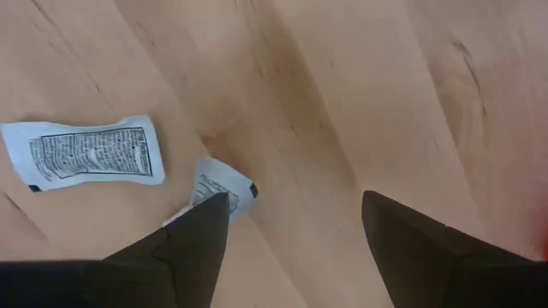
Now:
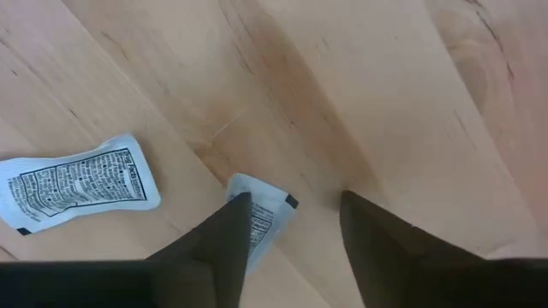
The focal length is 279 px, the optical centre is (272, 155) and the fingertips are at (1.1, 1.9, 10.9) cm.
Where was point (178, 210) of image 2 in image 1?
[178, 189]
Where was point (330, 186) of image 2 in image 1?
[316, 185]
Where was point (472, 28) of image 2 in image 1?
[457, 68]
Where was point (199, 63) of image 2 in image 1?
[216, 59]
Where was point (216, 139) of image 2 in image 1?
[221, 130]
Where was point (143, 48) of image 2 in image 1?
[170, 40]
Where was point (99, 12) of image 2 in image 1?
[138, 6]
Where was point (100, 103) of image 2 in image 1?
[124, 84]
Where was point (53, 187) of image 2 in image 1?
[69, 152]
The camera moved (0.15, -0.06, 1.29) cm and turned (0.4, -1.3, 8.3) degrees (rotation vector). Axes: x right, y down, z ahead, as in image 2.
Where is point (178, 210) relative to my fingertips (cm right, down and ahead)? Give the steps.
Same point in image 1: (178, 189)
Lens distortion: small
Without the rotation = (178, 189) rotated by (-0.4, 1.3, -8.3) degrees = (191, 203)
Parallax in x = 191 − 178 = 13 px
Pixels from centre = 191 − 272 = -81 px
Depth = (focal length × move right − pixels from centre × move ahead) / parallax = (279 × 0.15 − (-81) × 1.29) / 13 = (41.85 − (-104.49)) / 13 = 146.34 / 13 = 11.3 cm
Right of the camera = (x − centre x) × depth / focal length = (178 − 272) × 11.3 / 279 = -3.8 cm
Down from the camera = (y − centre y) × depth / focal length = (210 − 155) × 11.3 / 279 = 2.2 cm
From the fingertips = (right, down, depth) − fingertips = (-3.8, 2.2, 11.3) − (1.1, 1.9, 10.9) = (-4.9, 0.3, 0.4) cm
Between the fingers? maybe
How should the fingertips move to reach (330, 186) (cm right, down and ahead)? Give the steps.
Same point in image 1: (316, 185)
Lens distortion: small
Without the rotation = (316, 185) rotated by (-0.4, 1.3, -8.3) degrees = (327, 180)
Parallax in y = 180 − 186 = -6 px, too small to triangulate
Depth by eye ≈ 11.1 cm
Right of the camera = (x − centre x) × depth / focal length = (330 − 272) × 11.1 / 279 = 2.3 cm
Down from the camera = (y − centre y) × depth / focal length = (186 − 155) × 11.1 / 279 = 1.2 cm
From the fingertips = (right, down, depth) − fingertips = (2.3, 1.2, 11.1) − (1.1, 1.9, 10.9) = (1.2, -0.7, 0.2) cm
Between the fingers? yes
